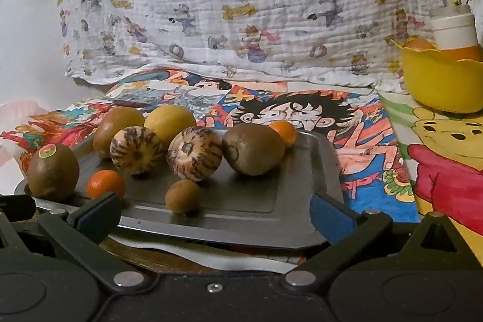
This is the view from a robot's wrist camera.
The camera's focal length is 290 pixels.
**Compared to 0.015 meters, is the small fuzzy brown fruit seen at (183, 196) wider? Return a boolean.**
True

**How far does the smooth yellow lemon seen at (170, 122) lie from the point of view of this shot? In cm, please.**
Approx. 32.4 centimeters.

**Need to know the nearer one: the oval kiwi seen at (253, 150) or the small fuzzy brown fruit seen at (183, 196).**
The small fuzzy brown fruit.

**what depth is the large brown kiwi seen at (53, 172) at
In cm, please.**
Approx. 23.1 centimeters.

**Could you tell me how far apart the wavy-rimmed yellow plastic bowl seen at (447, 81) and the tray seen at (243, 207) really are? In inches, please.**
Approx. 14.0 inches.

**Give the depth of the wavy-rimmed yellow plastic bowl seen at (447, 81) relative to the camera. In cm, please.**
Approx. 32.8 centimeters.

